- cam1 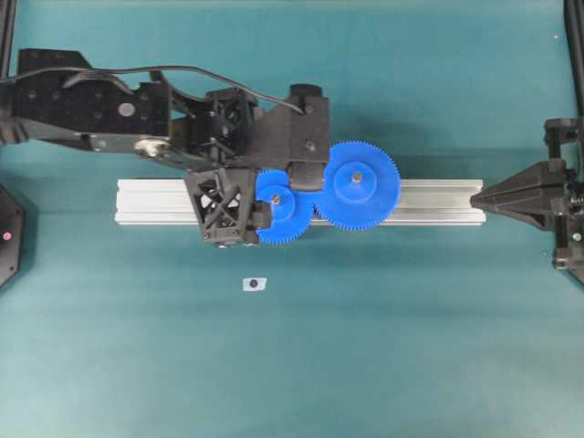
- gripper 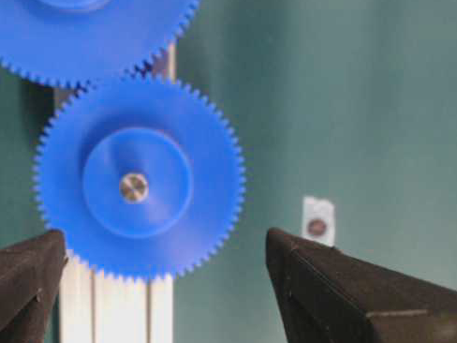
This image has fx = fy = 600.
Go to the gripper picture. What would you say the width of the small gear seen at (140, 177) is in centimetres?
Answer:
roughly 10.0 cm
